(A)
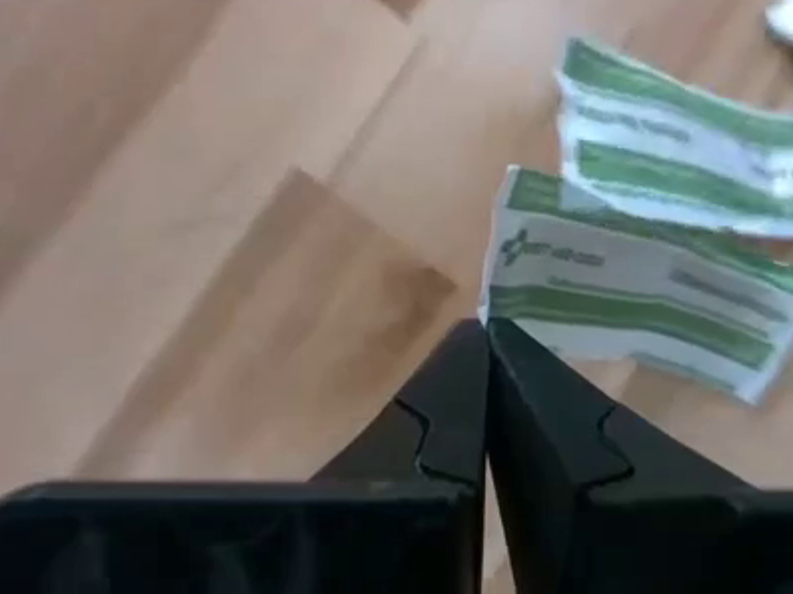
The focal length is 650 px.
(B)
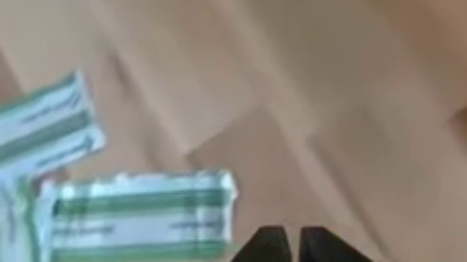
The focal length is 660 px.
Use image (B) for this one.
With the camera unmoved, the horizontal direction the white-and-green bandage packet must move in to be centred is right.
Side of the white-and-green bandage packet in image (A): right.
